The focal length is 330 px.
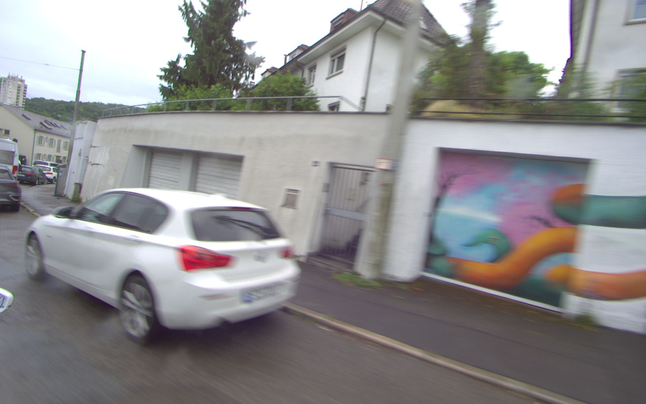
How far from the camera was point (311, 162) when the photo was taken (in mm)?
7625

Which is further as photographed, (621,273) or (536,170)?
(536,170)

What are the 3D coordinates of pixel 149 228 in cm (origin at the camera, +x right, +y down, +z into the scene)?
(-180, 17, 343)

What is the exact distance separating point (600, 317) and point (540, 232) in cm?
143

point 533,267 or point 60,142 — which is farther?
point 60,142

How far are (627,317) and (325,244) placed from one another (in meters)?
5.30

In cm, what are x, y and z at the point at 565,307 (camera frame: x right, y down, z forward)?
(384, 149, 530)

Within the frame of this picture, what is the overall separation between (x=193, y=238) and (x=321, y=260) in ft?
14.6

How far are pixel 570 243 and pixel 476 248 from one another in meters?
1.39

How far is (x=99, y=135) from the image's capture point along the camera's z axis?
16.1 m

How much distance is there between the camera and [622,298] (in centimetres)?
464

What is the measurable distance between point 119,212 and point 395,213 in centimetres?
455

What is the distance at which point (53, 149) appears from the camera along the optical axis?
197 ft

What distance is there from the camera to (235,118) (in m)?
9.30

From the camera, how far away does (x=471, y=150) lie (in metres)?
5.85

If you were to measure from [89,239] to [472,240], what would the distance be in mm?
5864

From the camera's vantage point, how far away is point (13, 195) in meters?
10.7

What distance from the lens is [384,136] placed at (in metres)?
6.72

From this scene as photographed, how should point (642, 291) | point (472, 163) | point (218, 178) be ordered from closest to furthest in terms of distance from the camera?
point (642, 291)
point (472, 163)
point (218, 178)

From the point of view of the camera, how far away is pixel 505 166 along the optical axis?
589cm

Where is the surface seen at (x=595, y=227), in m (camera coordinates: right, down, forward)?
(3.99, 0.23, 4.89)

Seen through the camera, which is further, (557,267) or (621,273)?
(557,267)

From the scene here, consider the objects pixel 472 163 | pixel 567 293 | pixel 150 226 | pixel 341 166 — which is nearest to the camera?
pixel 150 226
